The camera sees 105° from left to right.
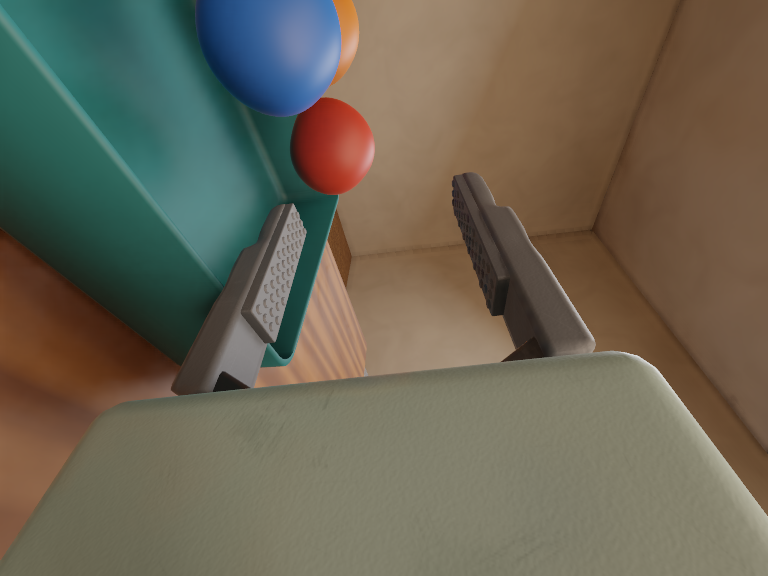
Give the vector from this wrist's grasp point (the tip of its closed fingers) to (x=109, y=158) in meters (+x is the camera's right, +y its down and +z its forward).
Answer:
(-0.055, 0.011, -0.066)

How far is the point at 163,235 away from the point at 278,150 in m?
0.164

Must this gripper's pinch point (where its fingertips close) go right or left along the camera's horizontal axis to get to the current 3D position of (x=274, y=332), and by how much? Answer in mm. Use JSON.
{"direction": "left", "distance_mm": 30}

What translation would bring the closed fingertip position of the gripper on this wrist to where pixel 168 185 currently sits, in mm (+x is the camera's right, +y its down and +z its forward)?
(-93, -8, 3)

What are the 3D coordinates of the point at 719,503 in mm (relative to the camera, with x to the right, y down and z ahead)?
(32, 21, 28)

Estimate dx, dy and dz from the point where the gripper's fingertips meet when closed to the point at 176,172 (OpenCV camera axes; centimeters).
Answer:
(-9.3, -1.6, 0.8)

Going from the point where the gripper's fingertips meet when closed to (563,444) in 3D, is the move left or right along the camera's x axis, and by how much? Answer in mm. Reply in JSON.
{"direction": "right", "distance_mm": 25}

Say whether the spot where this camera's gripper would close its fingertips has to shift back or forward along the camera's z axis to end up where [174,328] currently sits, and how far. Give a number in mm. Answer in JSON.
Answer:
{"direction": "back", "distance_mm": 22}

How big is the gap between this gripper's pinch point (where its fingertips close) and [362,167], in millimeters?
30

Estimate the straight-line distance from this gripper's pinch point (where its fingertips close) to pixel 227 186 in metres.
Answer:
0.101

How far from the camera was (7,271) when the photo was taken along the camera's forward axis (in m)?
0.081

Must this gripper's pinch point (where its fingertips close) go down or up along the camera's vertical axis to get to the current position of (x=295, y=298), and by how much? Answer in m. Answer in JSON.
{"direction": "down", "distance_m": 0.044}

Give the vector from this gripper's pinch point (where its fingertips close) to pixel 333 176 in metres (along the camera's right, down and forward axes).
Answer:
(-0.020, -0.016, 0.014)

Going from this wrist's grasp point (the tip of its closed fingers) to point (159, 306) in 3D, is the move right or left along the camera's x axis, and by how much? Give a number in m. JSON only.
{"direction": "left", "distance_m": 0.071}

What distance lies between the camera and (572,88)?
2309 mm

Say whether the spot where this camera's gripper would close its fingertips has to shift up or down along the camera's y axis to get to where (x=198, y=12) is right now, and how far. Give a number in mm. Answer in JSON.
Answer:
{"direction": "up", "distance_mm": 38}

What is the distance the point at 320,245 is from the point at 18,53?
0.465 feet

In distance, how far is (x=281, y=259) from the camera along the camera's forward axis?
0.344ft

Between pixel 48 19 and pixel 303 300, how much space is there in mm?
128

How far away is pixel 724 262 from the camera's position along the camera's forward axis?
71.45 inches
